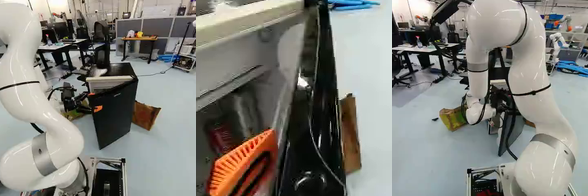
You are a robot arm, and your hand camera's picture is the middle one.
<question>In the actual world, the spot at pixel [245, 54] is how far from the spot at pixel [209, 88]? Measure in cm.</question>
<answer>9.5</answer>
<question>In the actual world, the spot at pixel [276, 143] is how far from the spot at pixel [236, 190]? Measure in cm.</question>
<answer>5.4</answer>
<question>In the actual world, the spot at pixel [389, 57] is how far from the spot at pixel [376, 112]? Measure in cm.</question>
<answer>83.1</answer>
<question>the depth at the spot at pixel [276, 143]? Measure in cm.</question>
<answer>19.4</answer>
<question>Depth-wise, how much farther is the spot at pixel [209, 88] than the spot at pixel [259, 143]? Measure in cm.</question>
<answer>32.6</answer>
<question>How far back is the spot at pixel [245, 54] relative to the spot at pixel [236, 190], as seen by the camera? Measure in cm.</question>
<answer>38.8</answer>
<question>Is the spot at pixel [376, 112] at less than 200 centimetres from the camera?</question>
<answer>Yes.</answer>
